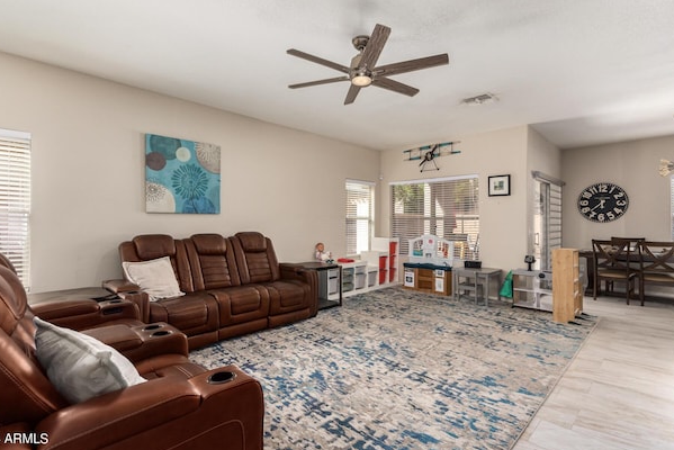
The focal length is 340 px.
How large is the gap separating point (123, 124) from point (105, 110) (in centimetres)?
20

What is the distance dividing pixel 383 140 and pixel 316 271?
115 inches

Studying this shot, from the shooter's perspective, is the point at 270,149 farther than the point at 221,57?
Yes

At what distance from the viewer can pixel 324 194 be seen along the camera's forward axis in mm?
5848

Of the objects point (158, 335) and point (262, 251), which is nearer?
point (158, 335)

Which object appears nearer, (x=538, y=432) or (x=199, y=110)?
(x=538, y=432)

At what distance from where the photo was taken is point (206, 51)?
2.89m

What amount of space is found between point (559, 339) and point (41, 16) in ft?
17.8

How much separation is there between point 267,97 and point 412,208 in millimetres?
3674

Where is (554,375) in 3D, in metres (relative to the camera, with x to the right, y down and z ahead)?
(1.77, 1.22, 2.84)

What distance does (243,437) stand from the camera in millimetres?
1287

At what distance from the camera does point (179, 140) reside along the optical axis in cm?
402

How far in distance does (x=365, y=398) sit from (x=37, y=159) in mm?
3556

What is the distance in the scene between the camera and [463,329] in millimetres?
4028

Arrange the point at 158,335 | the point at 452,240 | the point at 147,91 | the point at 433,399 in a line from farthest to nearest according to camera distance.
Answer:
1. the point at 452,240
2. the point at 147,91
3. the point at 433,399
4. the point at 158,335

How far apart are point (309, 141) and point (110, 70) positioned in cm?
294

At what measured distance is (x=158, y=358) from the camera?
1976 mm

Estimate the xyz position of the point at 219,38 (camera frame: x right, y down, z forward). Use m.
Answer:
(-0.94, -1.49, 2.69)

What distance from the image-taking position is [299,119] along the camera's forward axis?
15.9 ft

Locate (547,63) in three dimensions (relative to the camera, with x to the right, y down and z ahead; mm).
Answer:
(1903, -1465, 3111)

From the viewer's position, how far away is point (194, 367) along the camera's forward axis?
189 cm

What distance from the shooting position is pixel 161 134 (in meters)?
3.91

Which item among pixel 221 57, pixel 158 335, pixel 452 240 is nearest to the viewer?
pixel 158 335
